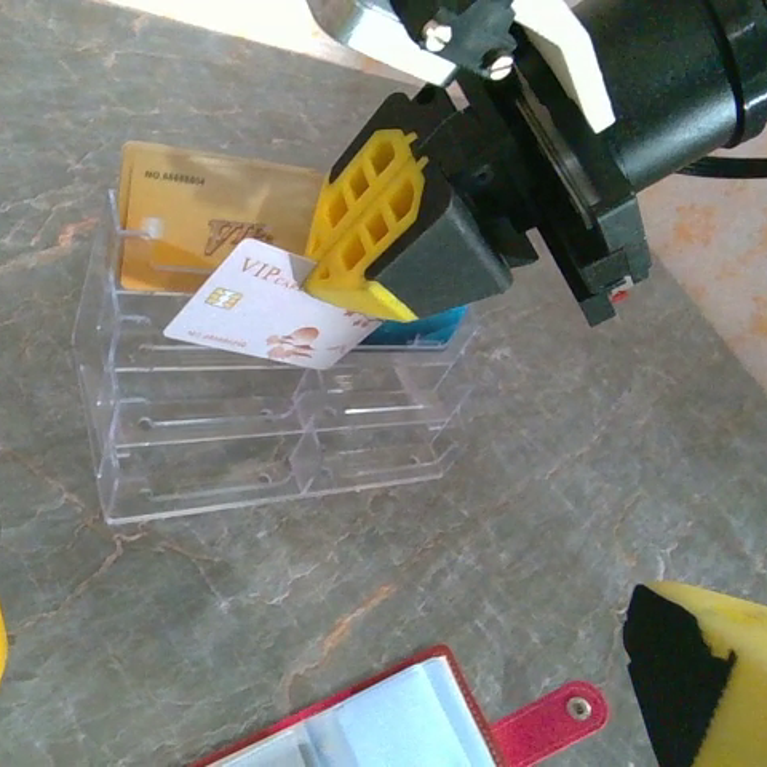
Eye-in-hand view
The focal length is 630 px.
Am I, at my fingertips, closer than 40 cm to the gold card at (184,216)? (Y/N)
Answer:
Y
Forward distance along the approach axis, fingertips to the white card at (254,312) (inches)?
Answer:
6.1 in
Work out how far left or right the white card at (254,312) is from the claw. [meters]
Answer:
left 0.022 m
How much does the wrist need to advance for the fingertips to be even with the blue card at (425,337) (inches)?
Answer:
10.0 in
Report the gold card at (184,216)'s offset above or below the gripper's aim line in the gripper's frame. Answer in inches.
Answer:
up 0.9 in
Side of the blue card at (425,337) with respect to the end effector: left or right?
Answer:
right
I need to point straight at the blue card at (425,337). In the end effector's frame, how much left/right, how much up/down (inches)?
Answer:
right 2.4 in, then down 2.2 in
